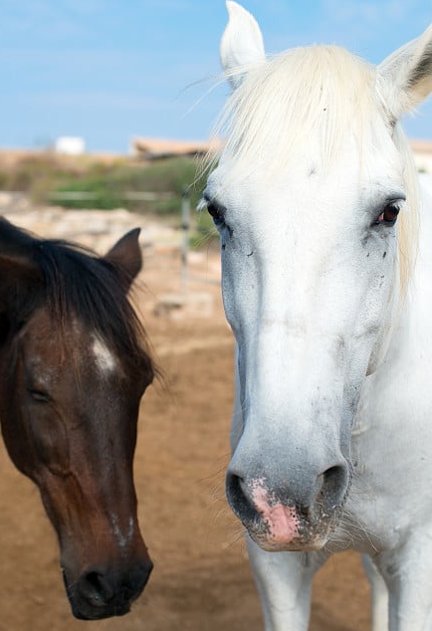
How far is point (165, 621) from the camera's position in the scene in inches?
158

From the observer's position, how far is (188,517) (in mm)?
5293

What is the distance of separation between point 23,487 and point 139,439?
49.2 inches

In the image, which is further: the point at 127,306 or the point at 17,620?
the point at 17,620

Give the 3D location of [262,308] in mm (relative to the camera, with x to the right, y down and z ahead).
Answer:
(100, -16, 1695)

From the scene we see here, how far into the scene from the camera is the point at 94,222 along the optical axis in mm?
17276

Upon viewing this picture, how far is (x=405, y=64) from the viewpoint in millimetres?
2003

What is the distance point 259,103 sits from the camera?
6.21 ft

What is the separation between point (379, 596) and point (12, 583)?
2071 millimetres

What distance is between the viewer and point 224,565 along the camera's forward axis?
15.3 ft

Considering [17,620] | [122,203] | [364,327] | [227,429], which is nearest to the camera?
[364,327]

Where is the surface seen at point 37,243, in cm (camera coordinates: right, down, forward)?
(-65, -26, 285)

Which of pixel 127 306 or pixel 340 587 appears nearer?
pixel 127 306

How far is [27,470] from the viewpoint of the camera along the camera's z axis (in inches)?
103

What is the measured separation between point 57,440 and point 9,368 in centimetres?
33

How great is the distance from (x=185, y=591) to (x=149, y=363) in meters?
2.17

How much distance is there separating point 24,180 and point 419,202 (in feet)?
107

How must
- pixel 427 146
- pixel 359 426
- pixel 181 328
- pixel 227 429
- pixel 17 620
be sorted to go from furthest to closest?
pixel 427 146 → pixel 181 328 → pixel 227 429 → pixel 17 620 → pixel 359 426

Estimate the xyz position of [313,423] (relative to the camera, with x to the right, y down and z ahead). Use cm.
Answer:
(20, 22, 159)

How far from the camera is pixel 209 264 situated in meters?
15.4

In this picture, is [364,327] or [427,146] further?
[427,146]

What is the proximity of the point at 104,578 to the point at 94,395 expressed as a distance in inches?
21.6

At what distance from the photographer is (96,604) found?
2.41 metres
